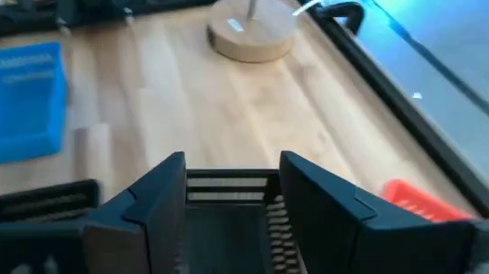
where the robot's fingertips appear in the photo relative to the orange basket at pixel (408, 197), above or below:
above
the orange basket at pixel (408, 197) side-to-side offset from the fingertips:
0.172m right
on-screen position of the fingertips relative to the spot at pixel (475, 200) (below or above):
above
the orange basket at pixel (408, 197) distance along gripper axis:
0.124m
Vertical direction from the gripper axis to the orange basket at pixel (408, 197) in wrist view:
down
